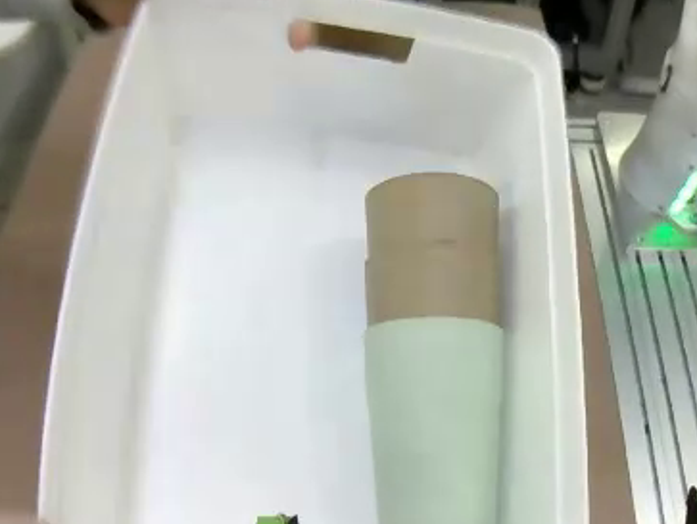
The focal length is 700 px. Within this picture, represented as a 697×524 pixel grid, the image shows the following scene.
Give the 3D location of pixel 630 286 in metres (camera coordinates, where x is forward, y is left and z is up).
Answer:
(0.766, -0.328, -0.026)

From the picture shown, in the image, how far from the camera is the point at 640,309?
746 mm

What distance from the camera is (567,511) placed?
0.30m

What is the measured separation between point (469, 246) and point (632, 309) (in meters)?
0.46

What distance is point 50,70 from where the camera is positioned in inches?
91.26

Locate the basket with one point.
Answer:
(83, 338)

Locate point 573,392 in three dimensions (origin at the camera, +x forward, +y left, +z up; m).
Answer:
(0.322, -0.109, -0.063)

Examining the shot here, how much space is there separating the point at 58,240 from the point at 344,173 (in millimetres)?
351

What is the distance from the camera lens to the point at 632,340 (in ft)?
2.37

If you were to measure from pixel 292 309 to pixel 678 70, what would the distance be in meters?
0.53

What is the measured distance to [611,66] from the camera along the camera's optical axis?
208.3cm

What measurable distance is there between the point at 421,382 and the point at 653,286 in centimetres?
52.3

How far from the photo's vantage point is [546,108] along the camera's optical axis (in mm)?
396

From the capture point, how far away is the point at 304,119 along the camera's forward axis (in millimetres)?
476

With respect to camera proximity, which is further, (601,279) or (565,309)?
(601,279)

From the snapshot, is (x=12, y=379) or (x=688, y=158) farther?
(x=688, y=158)

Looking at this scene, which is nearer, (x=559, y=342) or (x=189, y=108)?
(x=559, y=342)

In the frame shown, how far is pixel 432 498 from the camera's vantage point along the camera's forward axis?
1.127 ft
